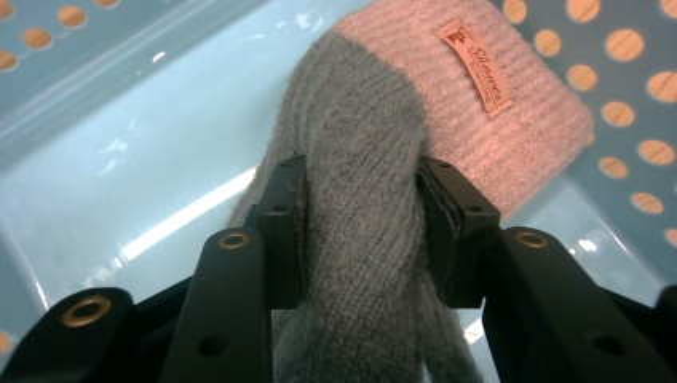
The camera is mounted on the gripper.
<question>between pixel (114, 133) and the pink cuff at (494, 120) which is further from camera</question>
<answer>pixel (114, 133)</answer>
<question>between pixel (369, 353) and pixel (398, 82) which is further from camera</question>
<answer>pixel (398, 82)</answer>
<question>How far does pixel (115, 244) lie from the point of view of this shot, in centimeters? Digits only.</question>
<answer>13.9</answer>
<question>Give me the range from the camera to pixel (273, 72). I need it in centimeters. Digits only.</question>
<answer>15.4</answer>
<question>So how far away from us is pixel (11, 131) in this picture, in centimeters? Digits only.</question>
<answer>14.6</answer>
<question>Does pixel (237, 147) fall at a range of less than 9 centimeters from the camera?</question>
<answer>No.</answer>
<question>Judging from the image, how far is pixel (114, 133) from the pink cuff at (494, 120), in centimeters? Digits only.</question>
<answer>15.3</answer>
<question>how far is it pixel (369, 353) to pixel (115, 244)
I need it in centimeters. Digits only.</question>
<answer>11.5</answer>
